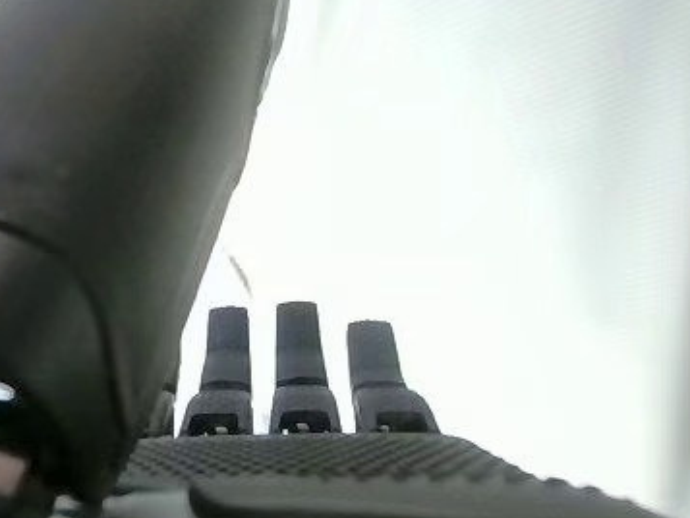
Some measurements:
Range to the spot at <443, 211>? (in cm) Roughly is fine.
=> 41 centimetres
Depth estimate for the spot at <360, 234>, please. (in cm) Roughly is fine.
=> 47 centimetres
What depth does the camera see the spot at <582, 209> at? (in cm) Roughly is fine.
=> 38 centimetres
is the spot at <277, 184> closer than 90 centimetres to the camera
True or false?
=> true
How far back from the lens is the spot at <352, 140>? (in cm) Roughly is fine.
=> 43 centimetres
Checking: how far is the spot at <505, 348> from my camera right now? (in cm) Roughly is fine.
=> 44 centimetres
